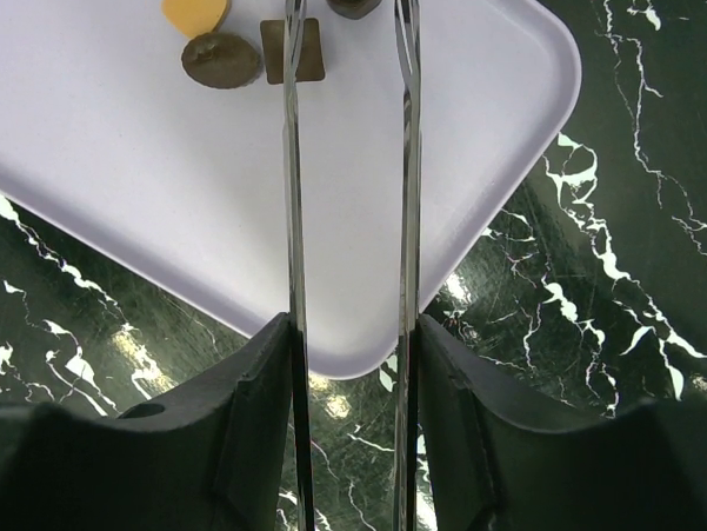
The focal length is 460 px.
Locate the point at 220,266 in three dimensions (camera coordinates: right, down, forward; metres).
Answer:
(-0.075, 0.001, 0.262)

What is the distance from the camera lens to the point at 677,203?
0.246 m

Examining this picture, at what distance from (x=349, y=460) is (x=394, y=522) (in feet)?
0.175

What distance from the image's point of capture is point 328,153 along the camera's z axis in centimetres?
24.0

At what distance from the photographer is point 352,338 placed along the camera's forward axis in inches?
10.76

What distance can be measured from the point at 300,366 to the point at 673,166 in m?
0.226

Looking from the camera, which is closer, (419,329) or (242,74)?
(419,329)

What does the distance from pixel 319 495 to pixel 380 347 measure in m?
0.124

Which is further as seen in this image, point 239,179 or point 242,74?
point 239,179

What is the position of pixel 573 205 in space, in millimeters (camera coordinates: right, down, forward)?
(120, -33, 248)

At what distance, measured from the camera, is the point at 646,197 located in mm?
245

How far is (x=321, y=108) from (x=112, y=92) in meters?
0.107

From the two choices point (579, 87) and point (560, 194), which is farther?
point (560, 194)

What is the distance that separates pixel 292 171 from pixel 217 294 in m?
0.084

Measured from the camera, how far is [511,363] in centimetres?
27.9

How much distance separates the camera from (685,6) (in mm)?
217

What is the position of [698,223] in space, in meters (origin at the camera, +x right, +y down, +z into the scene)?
(0.190, -0.023, 0.249)

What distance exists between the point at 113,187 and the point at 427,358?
0.209 meters

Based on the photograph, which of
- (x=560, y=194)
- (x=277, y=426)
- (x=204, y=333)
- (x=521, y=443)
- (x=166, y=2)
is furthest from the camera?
(x=204, y=333)

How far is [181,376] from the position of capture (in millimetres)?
289

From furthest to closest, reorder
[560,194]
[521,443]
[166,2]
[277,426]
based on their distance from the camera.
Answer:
[560,194], [166,2], [277,426], [521,443]

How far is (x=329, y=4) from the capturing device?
212mm

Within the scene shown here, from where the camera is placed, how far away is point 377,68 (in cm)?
22.6
